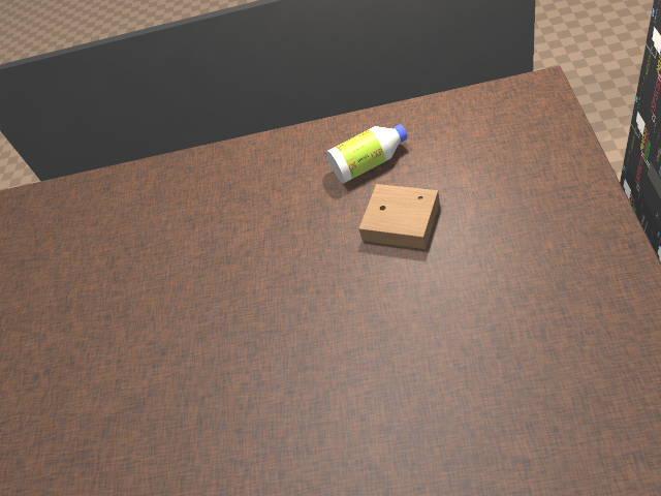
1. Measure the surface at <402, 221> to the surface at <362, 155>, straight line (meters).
0.155 m
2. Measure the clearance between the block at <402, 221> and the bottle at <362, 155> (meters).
0.048 m
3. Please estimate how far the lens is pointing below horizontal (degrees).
50 degrees
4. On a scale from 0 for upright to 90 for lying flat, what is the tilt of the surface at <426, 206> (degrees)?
89 degrees
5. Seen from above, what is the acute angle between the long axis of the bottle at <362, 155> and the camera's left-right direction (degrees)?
27 degrees
